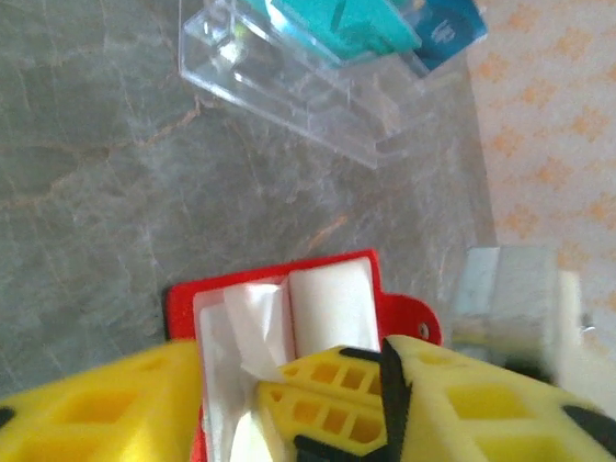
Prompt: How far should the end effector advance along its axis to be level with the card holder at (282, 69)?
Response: 7 in

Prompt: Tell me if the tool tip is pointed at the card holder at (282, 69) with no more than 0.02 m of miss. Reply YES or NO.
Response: NO

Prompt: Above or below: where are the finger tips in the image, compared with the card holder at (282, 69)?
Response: below

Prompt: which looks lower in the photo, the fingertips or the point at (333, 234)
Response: the fingertips

